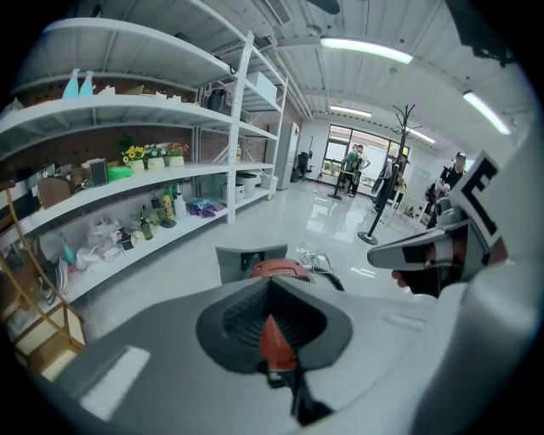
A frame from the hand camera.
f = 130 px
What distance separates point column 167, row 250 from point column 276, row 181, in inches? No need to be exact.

72 inches or so.

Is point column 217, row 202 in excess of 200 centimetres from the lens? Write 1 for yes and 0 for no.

0

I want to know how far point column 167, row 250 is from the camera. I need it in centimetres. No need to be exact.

84 centimetres or so.

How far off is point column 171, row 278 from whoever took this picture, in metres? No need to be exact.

0.65 metres, roughly.

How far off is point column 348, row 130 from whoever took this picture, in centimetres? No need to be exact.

Point column 348, row 130 sits about 395 centimetres away.

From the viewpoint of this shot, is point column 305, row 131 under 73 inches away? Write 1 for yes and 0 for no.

0

